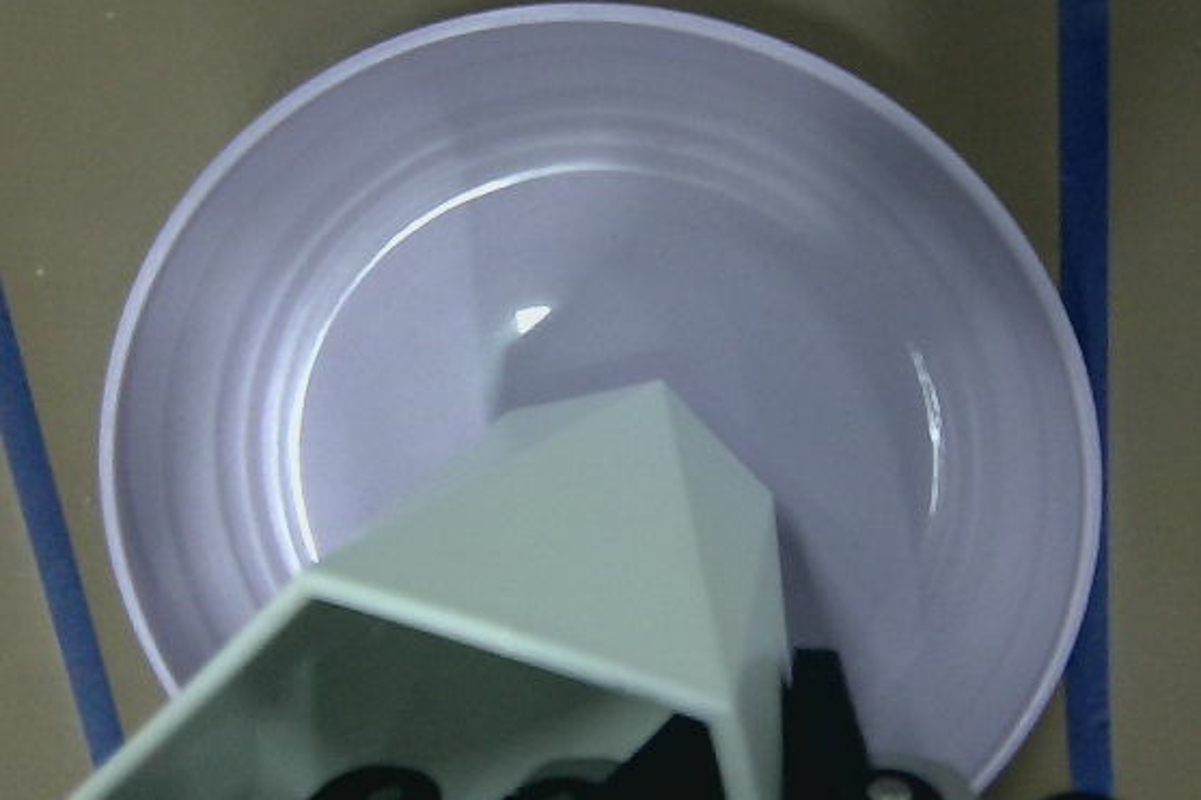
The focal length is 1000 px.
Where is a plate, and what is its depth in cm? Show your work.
Position in the image: (520, 208)
Opposite edges: (125, 314), (1093, 430)
Apparent span = √((1093 − 125)² + (430 − 314)²) = 975 px
Actual span ≈ 18.9 cm
Distance from the camera = focal length × actual span ÷ apparent span = 1000 × 18.9 ÷ 975 = 19.4 cm
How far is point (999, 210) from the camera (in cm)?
18.5
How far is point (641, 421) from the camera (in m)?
0.204
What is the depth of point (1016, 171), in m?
0.203
